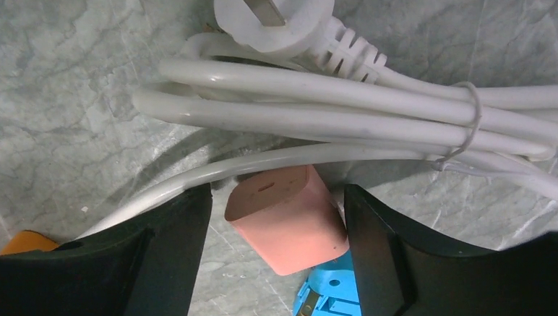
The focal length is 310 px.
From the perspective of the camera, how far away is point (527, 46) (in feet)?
0.369

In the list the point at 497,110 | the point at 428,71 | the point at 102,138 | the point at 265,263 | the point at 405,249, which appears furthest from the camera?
the point at 265,263

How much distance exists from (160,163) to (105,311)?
0.299 feet

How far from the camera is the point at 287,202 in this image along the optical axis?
0.399 feet

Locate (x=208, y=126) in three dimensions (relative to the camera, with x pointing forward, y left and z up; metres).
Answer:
(0.085, 0.019, 0.009)

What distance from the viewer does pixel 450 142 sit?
0.309 ft

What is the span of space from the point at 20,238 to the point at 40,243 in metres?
0.011

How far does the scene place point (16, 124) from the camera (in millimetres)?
143

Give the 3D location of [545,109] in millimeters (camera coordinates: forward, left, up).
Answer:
(95, -85, 15)

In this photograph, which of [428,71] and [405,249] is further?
[428,71]

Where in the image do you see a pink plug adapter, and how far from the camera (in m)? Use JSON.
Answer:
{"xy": [285, 218], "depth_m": 0.126}

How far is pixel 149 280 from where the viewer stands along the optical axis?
0.282 ft

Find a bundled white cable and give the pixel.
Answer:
[340, 102]

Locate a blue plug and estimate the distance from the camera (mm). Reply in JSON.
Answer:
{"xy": [332, 304], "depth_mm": 181}

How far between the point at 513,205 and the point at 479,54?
0.282 ft

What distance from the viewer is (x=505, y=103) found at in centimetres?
9.4

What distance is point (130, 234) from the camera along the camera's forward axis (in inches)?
3.41

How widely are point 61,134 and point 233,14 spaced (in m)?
0.106

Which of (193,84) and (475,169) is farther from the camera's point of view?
(475,169)

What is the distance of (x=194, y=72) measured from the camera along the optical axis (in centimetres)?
8.3
